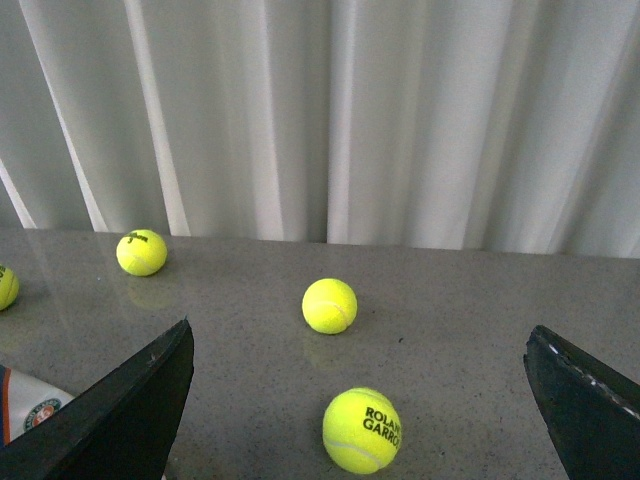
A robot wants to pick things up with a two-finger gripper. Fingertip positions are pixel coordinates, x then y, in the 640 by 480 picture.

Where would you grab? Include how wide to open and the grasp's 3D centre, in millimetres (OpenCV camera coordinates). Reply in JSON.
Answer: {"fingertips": [[111, 256], [171, 253]], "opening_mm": 86, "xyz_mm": [-265, 15, 587]}

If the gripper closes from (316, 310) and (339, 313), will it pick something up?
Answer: No

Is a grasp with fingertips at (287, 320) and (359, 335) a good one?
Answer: No

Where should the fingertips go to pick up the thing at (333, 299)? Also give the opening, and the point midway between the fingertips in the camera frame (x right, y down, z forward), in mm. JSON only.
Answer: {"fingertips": [[295, 305], [363, 305]], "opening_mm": 85, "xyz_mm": [11, 75, 495]}

